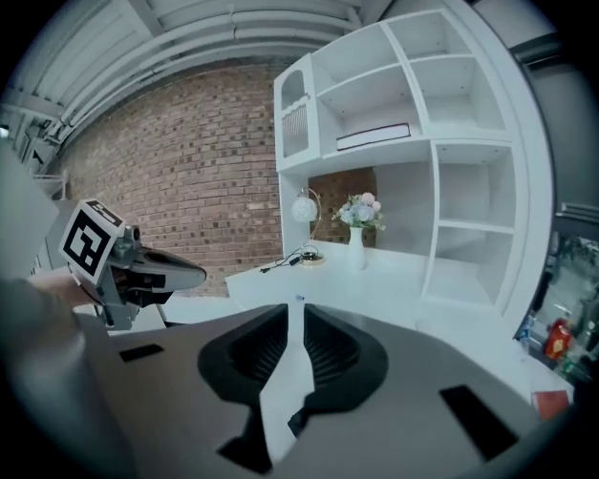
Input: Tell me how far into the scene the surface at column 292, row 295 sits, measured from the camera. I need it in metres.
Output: Approximately 0.484 metres
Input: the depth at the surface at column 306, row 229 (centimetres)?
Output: Approximately 96.6 centimetres
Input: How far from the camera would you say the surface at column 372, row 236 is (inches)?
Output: Approximately 46.9 inches
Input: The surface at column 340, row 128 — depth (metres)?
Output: Approximately 0.650 metres
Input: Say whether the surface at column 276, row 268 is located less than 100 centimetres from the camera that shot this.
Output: Yes
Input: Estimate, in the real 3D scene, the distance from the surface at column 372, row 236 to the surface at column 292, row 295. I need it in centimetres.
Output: Approximately 99.2 centimetres
